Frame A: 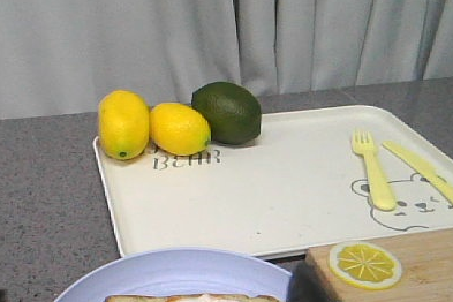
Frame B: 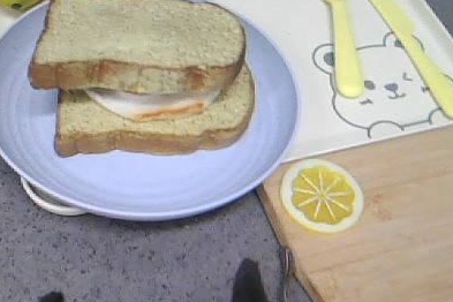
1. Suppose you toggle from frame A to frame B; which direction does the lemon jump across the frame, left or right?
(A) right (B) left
(A)
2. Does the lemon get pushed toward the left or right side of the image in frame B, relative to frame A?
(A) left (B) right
(B)
